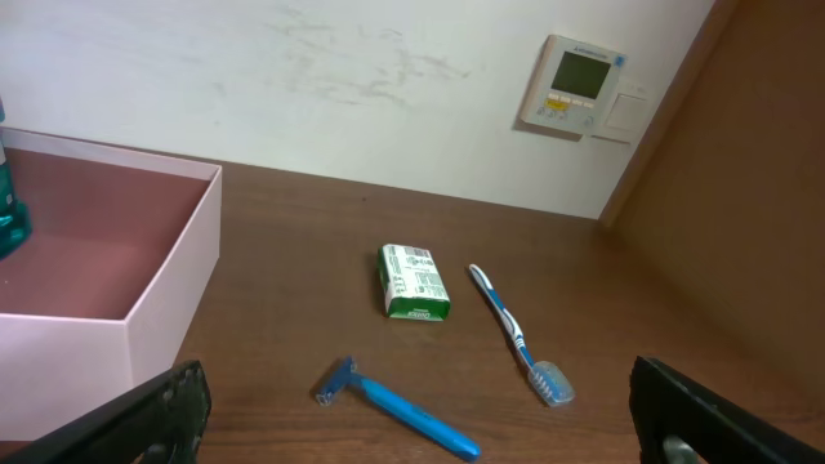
Loading items starting from the right side of the image, is the mouthwash bottle at (x=21, y=227) loaded after or before the blue handle at (x=459, y=445)?
Answer:
after
If I poke the left side of the mouthwash bottle at (x=21, y=227), as seen in the image, does it move closer to the blue handle at (x=459, y=445)?
Answer:
yes
If this image were a map with north pointing down, which of the blue handle at (x=459, y=445) or the mouthwash bottle at (x=21, y=227) would lie further north?
Answer:
the blue handle
